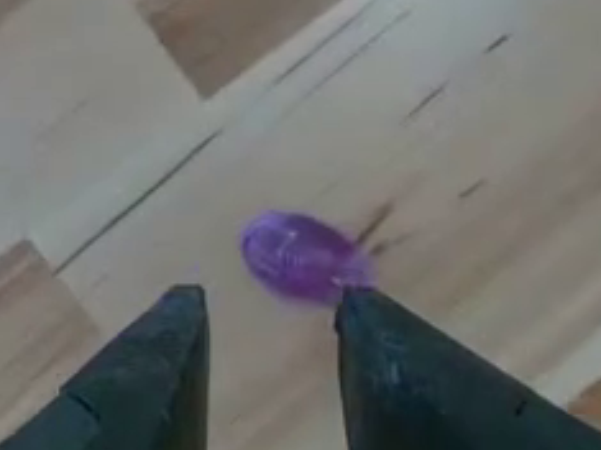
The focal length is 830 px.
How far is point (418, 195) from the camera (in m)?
0.15
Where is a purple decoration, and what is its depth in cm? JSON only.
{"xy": [305, 259], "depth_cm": 15.1}
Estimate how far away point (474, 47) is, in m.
0.15
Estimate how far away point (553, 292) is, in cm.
15.6
